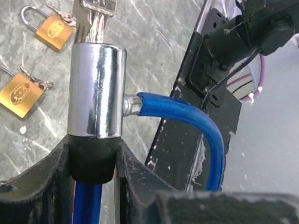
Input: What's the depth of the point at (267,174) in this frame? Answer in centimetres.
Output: 43.3 cm.
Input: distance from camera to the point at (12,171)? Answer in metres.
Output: 0.213 m.
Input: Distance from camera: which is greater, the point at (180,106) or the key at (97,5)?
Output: The point at (180,106).
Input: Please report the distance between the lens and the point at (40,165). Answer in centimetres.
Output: 9.4 cm.
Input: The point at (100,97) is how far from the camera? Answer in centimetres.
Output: 10.7 cm.
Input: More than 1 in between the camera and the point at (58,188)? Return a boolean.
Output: True
